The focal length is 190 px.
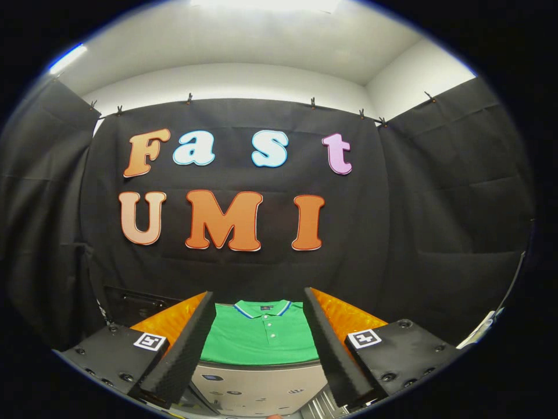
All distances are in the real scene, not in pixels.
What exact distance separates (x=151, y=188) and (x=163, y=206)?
0.14 m

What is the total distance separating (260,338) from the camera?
0.35 m

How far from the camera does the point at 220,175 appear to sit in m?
0.91

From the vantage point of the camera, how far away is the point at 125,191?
783 mm

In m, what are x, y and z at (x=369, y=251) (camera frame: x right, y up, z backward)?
(0.578, -0.298, -1.052)

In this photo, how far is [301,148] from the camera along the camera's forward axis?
39.97 inches

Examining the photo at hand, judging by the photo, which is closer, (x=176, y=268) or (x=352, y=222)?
(x=176, y=268)

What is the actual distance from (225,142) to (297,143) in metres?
0.41

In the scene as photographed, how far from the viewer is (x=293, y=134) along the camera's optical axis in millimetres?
1015

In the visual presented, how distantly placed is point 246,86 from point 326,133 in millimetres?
709

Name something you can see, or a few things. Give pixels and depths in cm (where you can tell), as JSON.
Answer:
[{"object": "washing machine", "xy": [255, 387]}, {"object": "green polo shirt", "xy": [260, 338], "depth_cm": 34.6}]

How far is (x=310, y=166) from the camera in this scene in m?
1.00

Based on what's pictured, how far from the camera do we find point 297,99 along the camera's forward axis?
1135 mm

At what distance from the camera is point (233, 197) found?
90.5 centimetres

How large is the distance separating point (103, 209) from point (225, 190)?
77.8 centimetres

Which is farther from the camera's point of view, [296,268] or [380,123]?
[380,123]

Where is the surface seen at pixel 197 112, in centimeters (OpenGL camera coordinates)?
(-47.4, 68.7, -91.1)

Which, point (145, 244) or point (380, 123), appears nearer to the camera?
point (145, 244)
